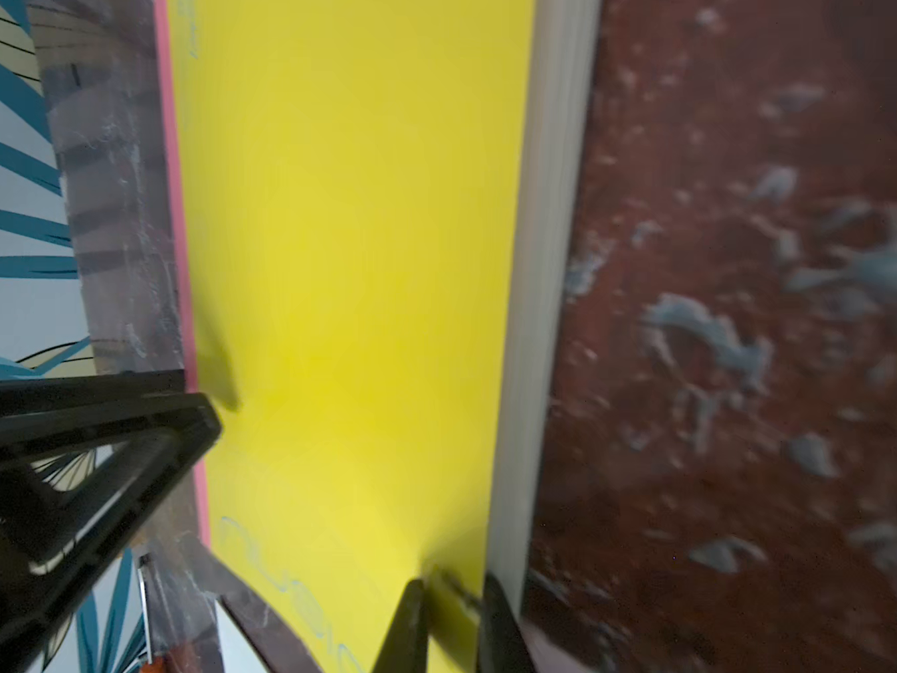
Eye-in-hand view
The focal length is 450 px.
Projected onto the approach axis, the distance from the fingertips to the yellow cover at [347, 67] comes to 1.7 inches.
The TCP must translate sideways to align with the yellow cover, by 0.9 inches left.
Aligning the fingers with the yellow cover, as seen in the wrist camera, takes a vertical move of 3.7 inches up.
